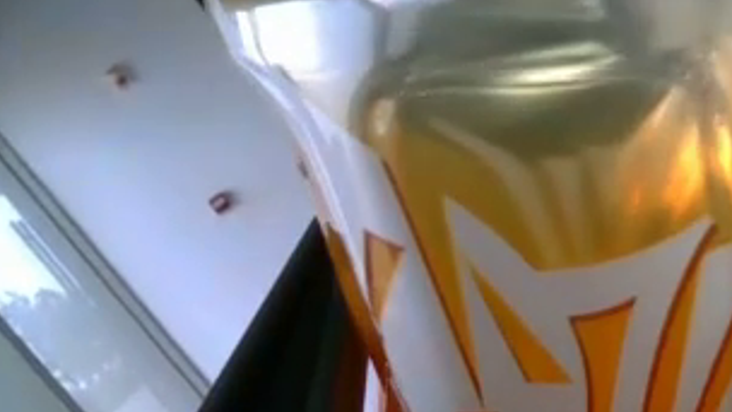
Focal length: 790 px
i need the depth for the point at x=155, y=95 around 10.8 feet
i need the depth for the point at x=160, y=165 around 10.9 feet
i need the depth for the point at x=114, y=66 around 10.8 feet
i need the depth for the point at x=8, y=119 around 11.0 feet
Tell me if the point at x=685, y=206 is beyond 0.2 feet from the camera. yes
